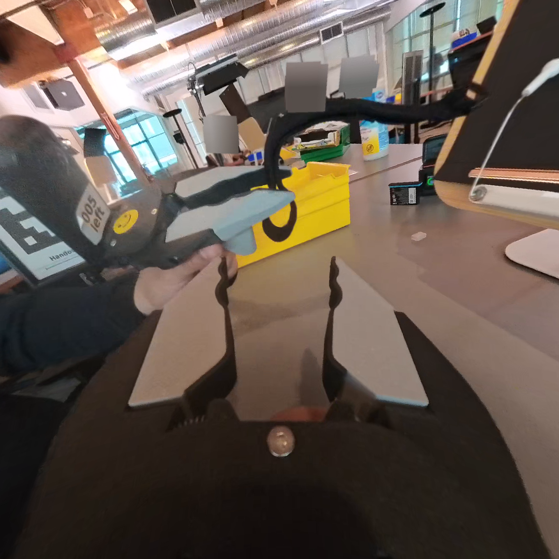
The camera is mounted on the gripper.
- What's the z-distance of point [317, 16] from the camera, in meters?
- Close to 4.995 m.
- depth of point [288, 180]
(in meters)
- Depth: 0.556 m.
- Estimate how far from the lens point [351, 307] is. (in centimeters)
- Around 9.3 cm.
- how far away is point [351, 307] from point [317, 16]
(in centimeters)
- The distance is about 748.9 cm.
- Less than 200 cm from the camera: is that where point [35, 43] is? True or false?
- false
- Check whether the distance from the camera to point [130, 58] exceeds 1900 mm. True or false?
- true
